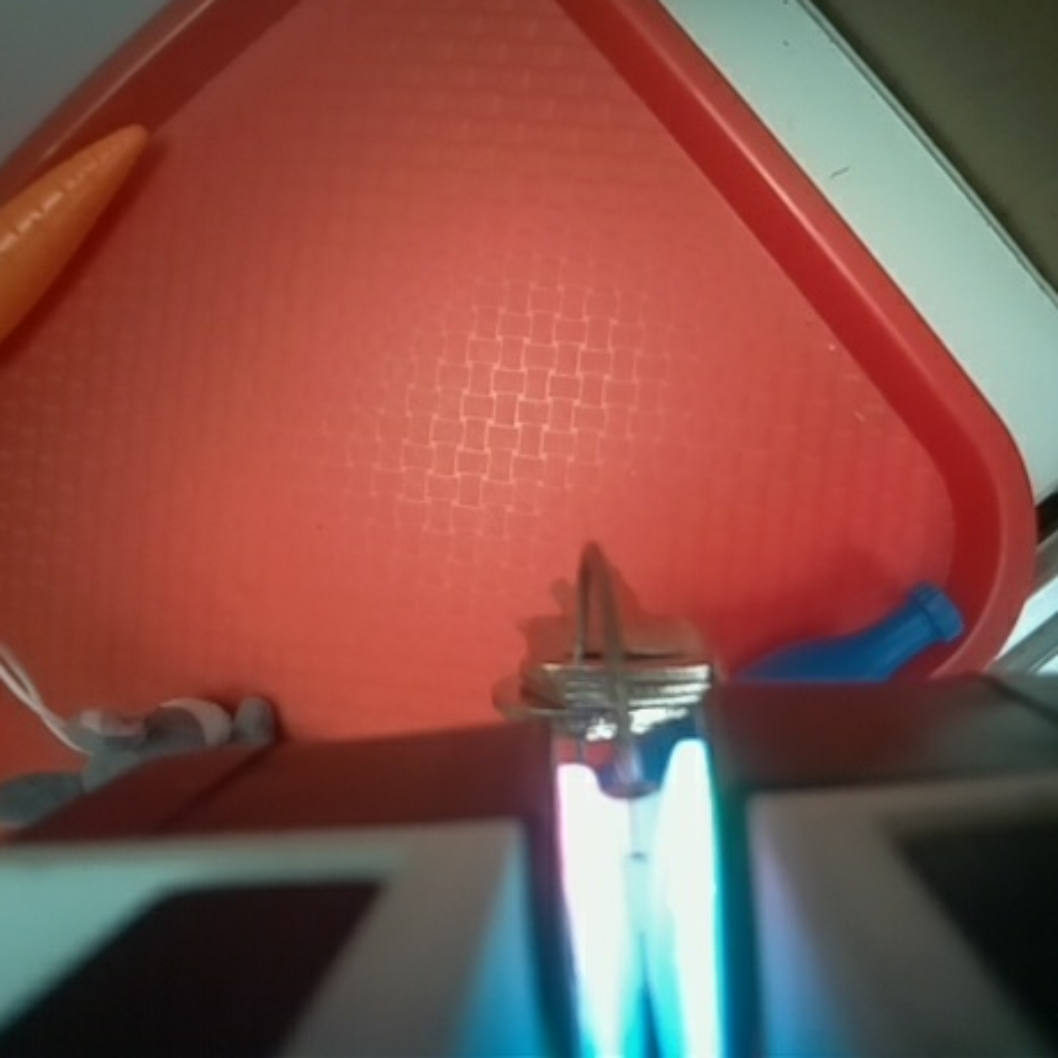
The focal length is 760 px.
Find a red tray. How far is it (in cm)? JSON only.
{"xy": [464, 290], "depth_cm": 22.3}
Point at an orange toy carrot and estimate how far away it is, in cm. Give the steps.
Pixel: (17, 253)
Edges: (4, 204), (63, 262)
Span in the image = √((63 - 4)² + (262 - 204)²) = 83 px
Actual span ≈ 2.4 cm
Distance = focal length · actual span / span in the image = 760 · 2.4 / 83 = 22.0 cm
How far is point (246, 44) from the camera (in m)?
0.219
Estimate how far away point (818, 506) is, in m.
0.223
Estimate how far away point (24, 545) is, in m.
0.226
